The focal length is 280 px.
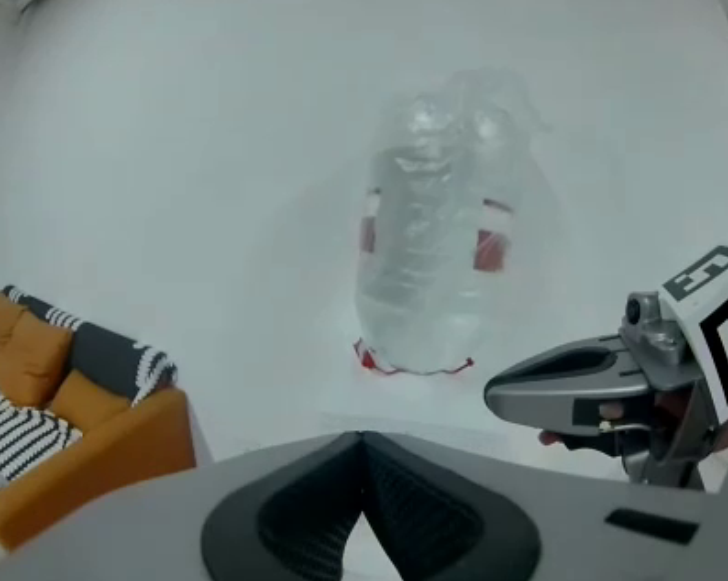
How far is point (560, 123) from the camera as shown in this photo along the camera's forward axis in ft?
1.730

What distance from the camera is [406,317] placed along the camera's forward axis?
405mm

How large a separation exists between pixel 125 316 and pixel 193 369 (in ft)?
1.169

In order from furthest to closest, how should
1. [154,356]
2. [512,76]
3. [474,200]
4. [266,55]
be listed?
[154,356], [266,55], [512,76], [474,200]

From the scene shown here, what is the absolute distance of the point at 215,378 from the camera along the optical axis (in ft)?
2.542

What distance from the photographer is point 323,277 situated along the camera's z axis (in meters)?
0.675

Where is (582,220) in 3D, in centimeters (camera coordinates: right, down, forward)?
(52.1, -17.1, 55.5)

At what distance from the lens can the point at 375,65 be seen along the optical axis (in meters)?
0.577

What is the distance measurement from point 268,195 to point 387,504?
2.349 ft

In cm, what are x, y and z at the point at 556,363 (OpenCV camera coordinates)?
(14.4, 5.4, 17.8)

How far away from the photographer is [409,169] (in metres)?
0.368

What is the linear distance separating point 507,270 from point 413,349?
1.138 ft

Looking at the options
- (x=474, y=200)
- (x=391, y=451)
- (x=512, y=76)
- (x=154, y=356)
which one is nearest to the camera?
(x=391, y=451)

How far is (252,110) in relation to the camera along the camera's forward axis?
2.112 ft

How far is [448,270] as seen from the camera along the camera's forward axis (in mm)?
375

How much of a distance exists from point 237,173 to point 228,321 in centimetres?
41.3

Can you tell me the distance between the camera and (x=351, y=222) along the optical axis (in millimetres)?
646

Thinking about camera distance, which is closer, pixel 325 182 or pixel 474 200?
pixel 474 200

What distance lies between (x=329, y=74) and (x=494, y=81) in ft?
1.323

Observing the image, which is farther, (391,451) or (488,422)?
(488,422)

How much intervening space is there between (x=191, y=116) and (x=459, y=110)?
0.769 meters

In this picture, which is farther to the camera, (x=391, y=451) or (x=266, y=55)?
(x=266, y=55)

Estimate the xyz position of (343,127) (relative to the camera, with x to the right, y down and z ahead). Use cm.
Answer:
(-4.8, -39.5, 61.5)
